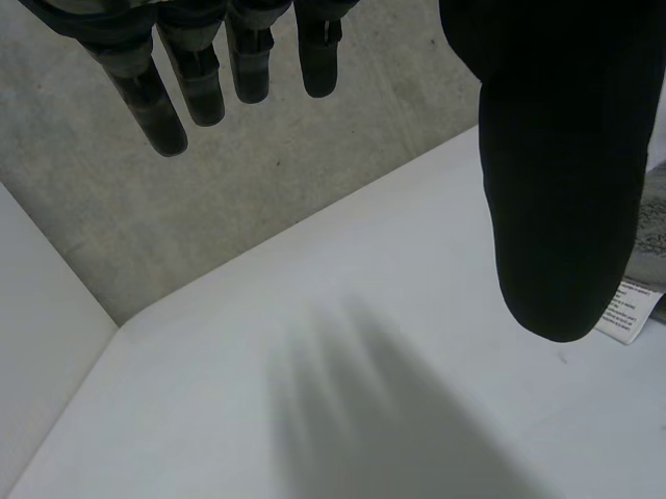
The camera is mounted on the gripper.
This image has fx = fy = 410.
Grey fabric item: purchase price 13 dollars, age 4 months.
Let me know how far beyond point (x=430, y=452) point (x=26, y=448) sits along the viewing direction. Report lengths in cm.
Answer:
Approx. 20.7 centimeters.
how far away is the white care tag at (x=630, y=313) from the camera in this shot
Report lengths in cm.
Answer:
Approx. 18.9 centimeters.
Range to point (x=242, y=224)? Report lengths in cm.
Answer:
Approx. 66.4 centimeters.
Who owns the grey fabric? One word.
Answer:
Can't tell from the photo.
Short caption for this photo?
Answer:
Black robot fingers above a white surface
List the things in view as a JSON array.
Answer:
["black robot fingers", "white surface", "grey concrete-like surface", "grey fabric", "white printed tag", "shadow"]
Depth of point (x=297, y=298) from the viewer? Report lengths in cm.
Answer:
Approx. 39.8 centimeters.
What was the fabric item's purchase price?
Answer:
13 dollars
